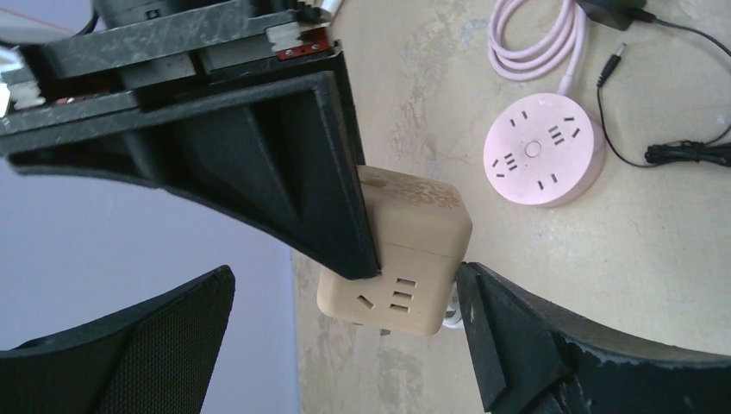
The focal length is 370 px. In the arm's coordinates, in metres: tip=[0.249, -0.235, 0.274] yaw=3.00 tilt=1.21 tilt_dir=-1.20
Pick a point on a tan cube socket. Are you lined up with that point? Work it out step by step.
Tan cube socket: at (396, 301)
Where the gripper would land if lowered vertically: (351, 271)
Offset right in the picture ≈ 0.006 m
Offset up in the picture ≈ -0.013 m
Picture right, in the arm's axes = (cos(yaw), sin(yaw)) = (cos(3.00), sin(3.00)) = (-0.990, 0.141)
Picture up, in the arm's axes = (-sin(yaw), cos(yaw)) = (-0.141, -0.990)
Move = offset right × picture right + offset up × picture up = 0.006 × (-0.990, 0.141) + (-0.013) × (-0.141, -0.990) = (-0.004, 0.014) m
New position = tip + move = (0.249, -0.235) + (-0.004, 0.014) = (0.245, -0.221) m
Distance to move = √((-0.004)² + 0.014²) = 0.015 m
Lined up (within 0.02 m)? 0.015 < 0.02, so yes
